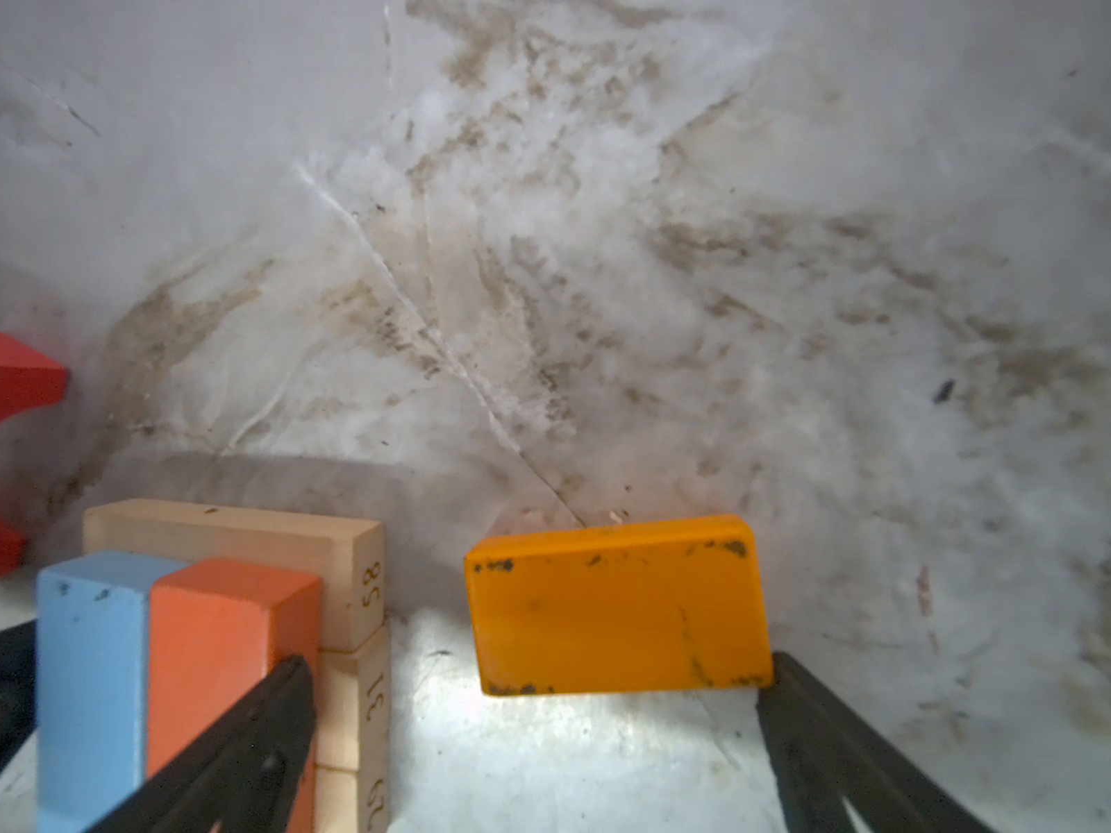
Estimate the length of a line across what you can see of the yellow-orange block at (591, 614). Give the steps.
Physical size: about 5.5 cm
Edge pixels: (473, 626), (761, 599)
Size in pixels = sqrt((761 - 473)^2 + (626 - 599)^2) = 289 px
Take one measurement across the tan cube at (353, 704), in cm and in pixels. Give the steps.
Physical size: about 2.5 cm
Edge pixels: (353, 770), (354, 652)
Size in pixels = sqrt((354 - 353)^2 + (770 - 652)^2) = 118 px
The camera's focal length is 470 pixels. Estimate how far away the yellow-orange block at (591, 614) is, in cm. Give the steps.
Distance = focal length * physical size / size in pixels = 470 * 5.5 / 289 = 8.9 cm
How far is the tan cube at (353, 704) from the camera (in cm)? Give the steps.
Distance = focal length * physical size / size in pixels = 470 * 2.5 / 118 = 10.0 cm
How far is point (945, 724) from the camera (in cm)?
9.4
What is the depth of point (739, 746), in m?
0.102
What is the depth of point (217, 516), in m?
0.116
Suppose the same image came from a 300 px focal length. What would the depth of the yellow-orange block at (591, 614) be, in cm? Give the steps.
Distance = focal length * physical size / size in pixels = 300 * 5.5 / 289 = 5.7 cm
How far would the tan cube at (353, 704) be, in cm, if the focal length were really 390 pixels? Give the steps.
Distance = focal length * physical size / size in pixels = 390 * 2.5 / 118 = 8.3 cm
